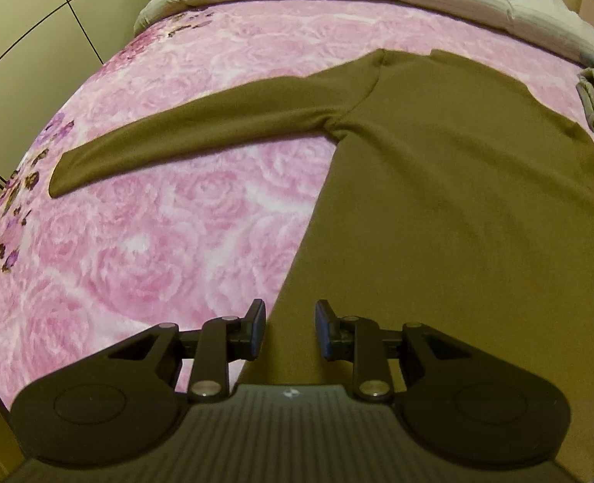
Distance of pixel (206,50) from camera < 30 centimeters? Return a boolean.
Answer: false
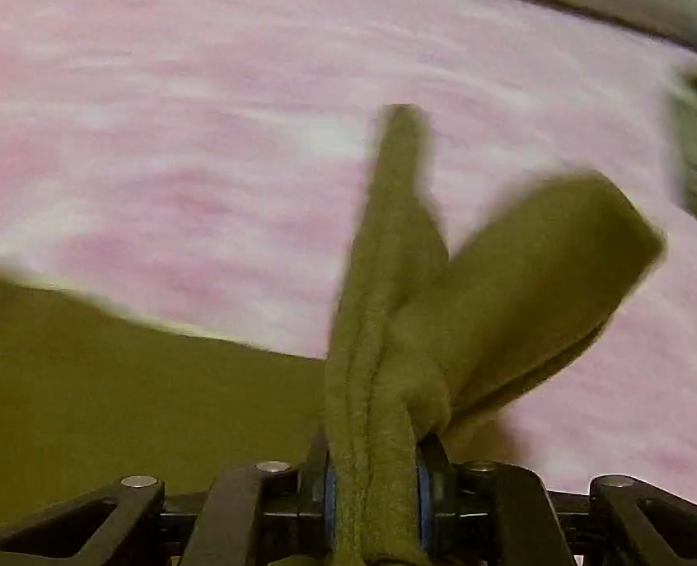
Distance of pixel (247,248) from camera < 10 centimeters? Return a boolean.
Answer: false
